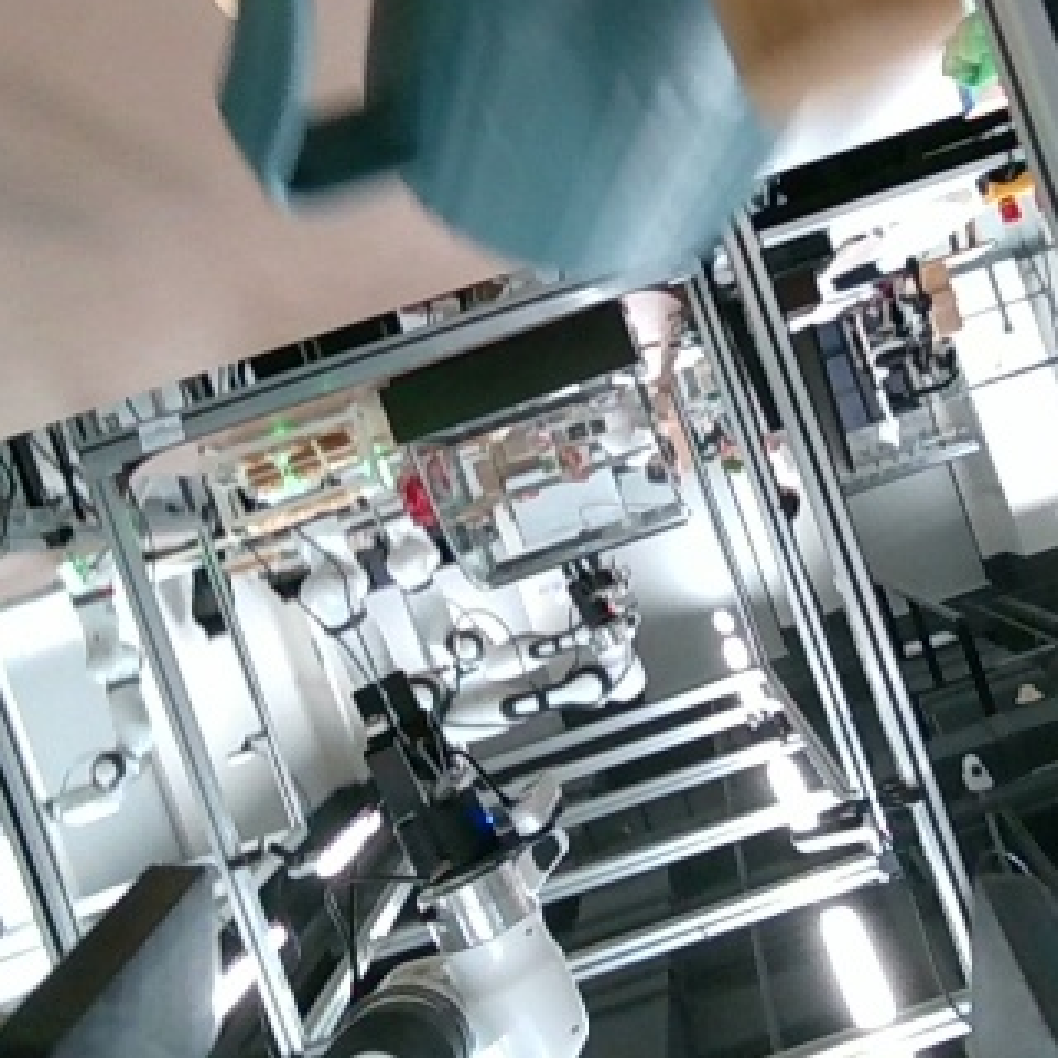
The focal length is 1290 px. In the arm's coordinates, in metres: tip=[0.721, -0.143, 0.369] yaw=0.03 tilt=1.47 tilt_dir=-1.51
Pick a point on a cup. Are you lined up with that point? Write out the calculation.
Cup: pixel (507, 21)
Spot straight below the gripper: (273, 24)
Gap right in the picture ~ 0.028 m
Gap up in the picture ~ -0.001 m
Picture right, in the arm's axes = (cos(yaw), sin(yaw)) = (cos(0.03), sin(0.03)) = (1.000, 0.030)
Picture up, in the arm's axes = (-sin(yaw), cos(yaw)) = (-0.030, 1.000)
Move = gap right * picture right + gap up * picture up = 0.028 * (1.000, 0.030) + (-0.001) * (-0.030, 1.000) = (0.028, 0.000) m
New position = tip + move = (0.721, -0.143) + (0.028, 0.000) = (0.749, -0.143) m
Distance to move = sqrt(0.028**2 + 0.000**2) = 0.028 m
Lined up (within 0.02 m)? 0.028 >= 0.02, so no
